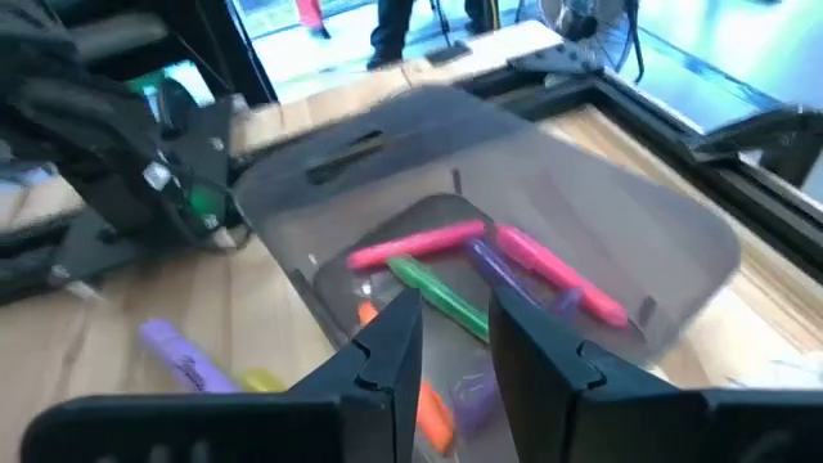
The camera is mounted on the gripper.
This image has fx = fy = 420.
If an object at the centre and the purple marker near column 196, row 372 were listed from right to left, would the purple marker near column 196, row 372 be listed before or after the centre object?
after
If the arm picks up the teal marker near column 409, row 270 and sets it down on the purple marker near column 196, row 372, is its sideways motion in the image leftward?
yes
